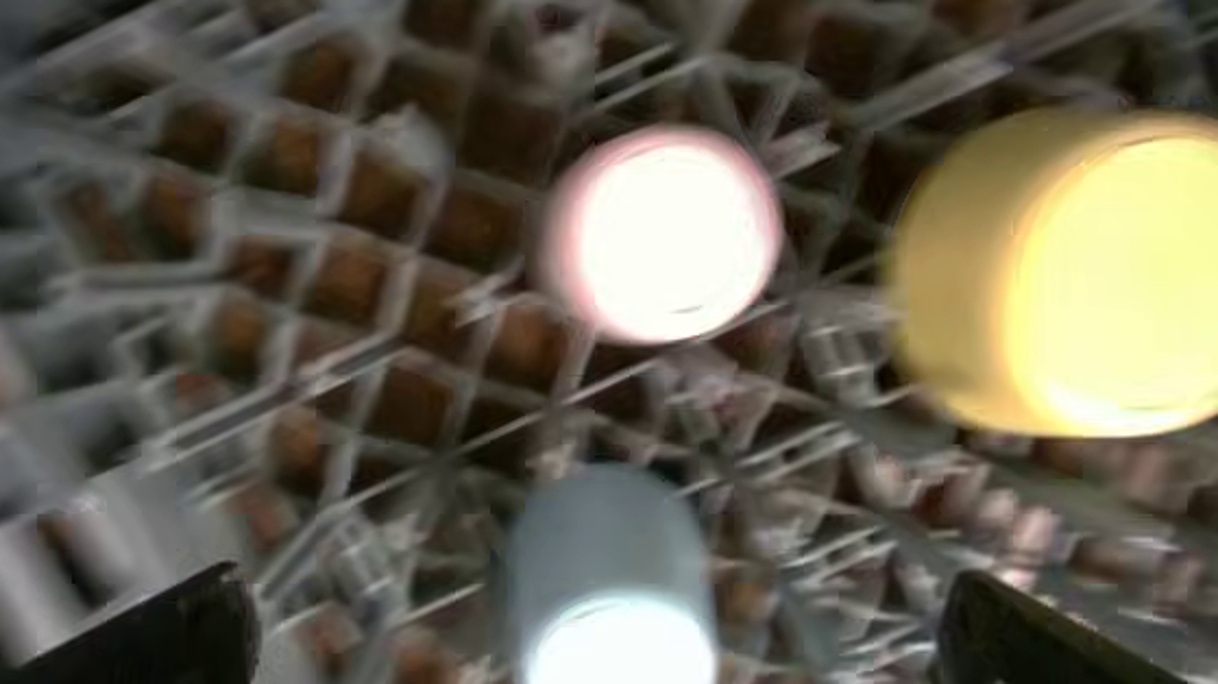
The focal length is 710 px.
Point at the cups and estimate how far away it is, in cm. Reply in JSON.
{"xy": [665, 234], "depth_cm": 19.0}
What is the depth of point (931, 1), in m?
0.278
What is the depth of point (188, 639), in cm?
8.0
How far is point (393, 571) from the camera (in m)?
0.298
